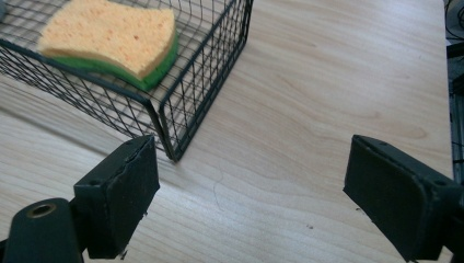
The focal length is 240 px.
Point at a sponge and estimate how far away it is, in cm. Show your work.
Pixel: (105, 36)
Edges: (54, 15), (175, 56)
Size in pixels = sqrt((175 - 54)^2 + (56 - 15)^2) = 128 px
Real size: about 10.6 cm
Depth = focal length * real size / size in pixels = 240 * 10.6 / 128 = 19.9 cm
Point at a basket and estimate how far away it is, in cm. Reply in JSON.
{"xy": [163, 112], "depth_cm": 12.3}
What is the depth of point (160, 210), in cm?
16.0
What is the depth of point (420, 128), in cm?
20.7
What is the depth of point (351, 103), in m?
0.214
